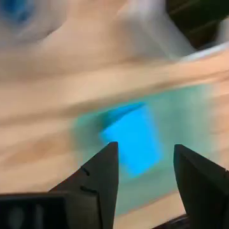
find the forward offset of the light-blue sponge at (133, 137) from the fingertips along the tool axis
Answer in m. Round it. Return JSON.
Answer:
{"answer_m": 0.22}
